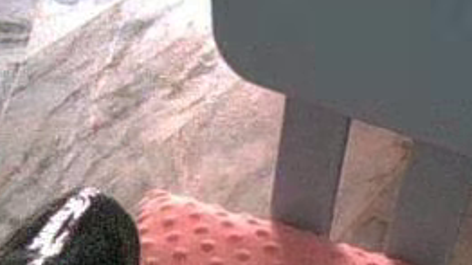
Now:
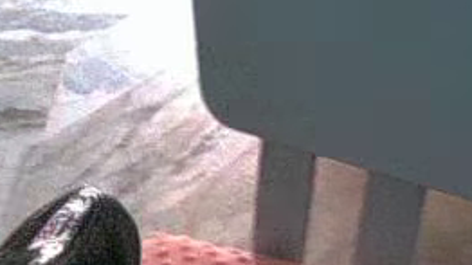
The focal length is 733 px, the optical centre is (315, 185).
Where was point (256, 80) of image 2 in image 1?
[282, 28]
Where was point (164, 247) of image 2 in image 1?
[170, 214]
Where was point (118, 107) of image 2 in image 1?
[107, 21]
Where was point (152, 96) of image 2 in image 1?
[144, 9]
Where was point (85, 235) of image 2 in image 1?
on the gripper
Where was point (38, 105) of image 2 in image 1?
[20, 17]
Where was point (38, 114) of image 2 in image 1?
[20, 27]
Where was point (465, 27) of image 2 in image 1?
out of view
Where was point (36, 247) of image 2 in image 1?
on the gripper
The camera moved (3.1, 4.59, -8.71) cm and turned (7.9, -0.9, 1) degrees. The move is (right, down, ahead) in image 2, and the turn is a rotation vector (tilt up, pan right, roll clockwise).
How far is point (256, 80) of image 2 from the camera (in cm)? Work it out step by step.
Match in image 1: (282, 28)
Lens distortion: small
Corrected for the turn = (282, 28) rotated by (-7.9, 0.9, -1) degrees = (292, 132)
Parallax in y = 132 − 80 = 52 px
Pixels from centre = 132 − 185 = -53 px
Depth = (focal length × move down − pixels from centre × move ahead) / parallax = (733 × 4.59 − (-53) × (-8.71)) / 52 = (3364.47 − 461.63) / 52 = 2902.84 / 52 = 55.8 cm
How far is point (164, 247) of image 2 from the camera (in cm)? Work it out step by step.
Match in image 1: (170, 214)
Lens distortion: small
Corrected for the turn = (170, 214) rotated by (-7.9, 0.9, -1) degrees = (181, 319)
Parallax in y = 319 − 247 = 72 px
Pixels from centre = 319 − 185 = 134 px
Depth = (focal length × move down − pixels from centre × move ahead) / parallax = (733 × 4.59 − 134 × (-8.71)) / 72 = (3364.47 − (-1167.14)) / 72 = 4531.61 / 72 = 62.9 cm
